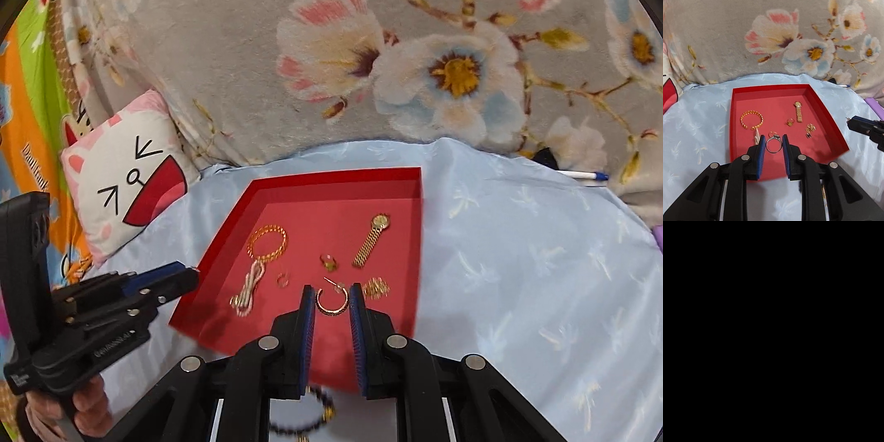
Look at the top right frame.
In terms of distance to the camera, between the spot at 786,150 and the spot at 839,119 the larger belongs to the spot at 839,119.
Of the spot at 842,158 and the gold watch at 799,110, the more distant from the viewpoint is the gold watch at 799,110.
A string stretched from the red tray at 824,108 to the gold watch at 799,110 would measure 8cm.
